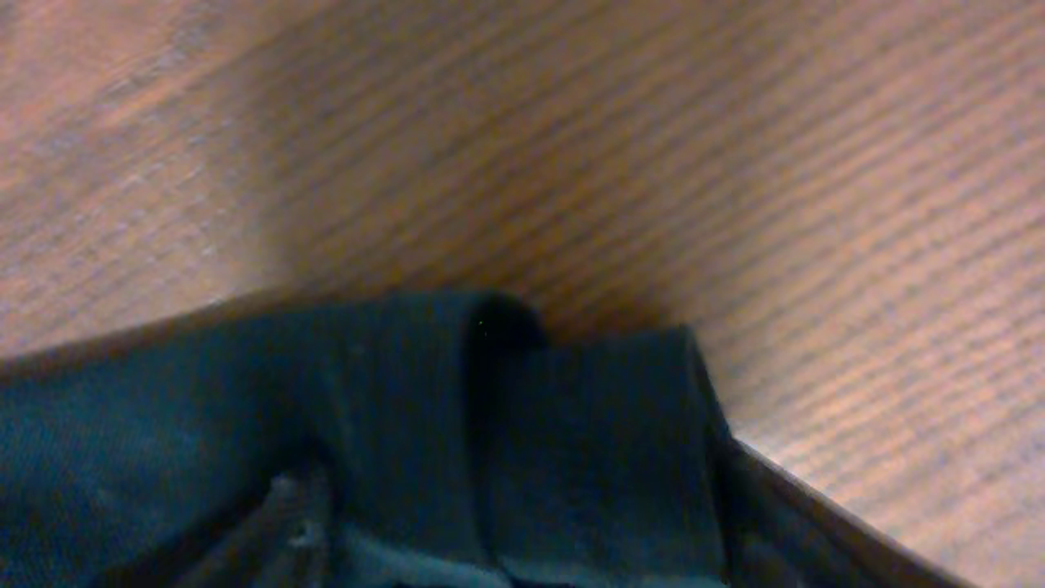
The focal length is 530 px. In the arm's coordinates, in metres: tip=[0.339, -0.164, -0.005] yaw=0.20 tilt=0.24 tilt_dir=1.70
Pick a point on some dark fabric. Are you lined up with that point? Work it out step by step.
Dark fabric: pixel (524, 458)
Where the gripper would land: (516, 486)
Error right in the image: about 0.001 m
Error up in the image: about 0.011 m
Image right, in the arm's axes = (cos(yaw), sin(yaw)) = (cos(0.20), sin(0.20)) = (0.980, 0.199)
Image up, in the arm's axes = (-sin(yaw), cos(yaw)) = (-0.199, 0.980)
Move = error right * image right + error up * image up = 0.001 * (0.980, 0.199) + 0.011 * (-0.199, 0.980) = (-0.001, 0.011) m
New position = tip + move = (0.339, -0.164) + (-0.001, 0.011) = (0.338, -0.153) m
Length of the move = sqrt((-0.001)^2 + 0.011^2) = 0.011 m
Lined up (within 0.02 m)? 0.011 < 0.02, so yes
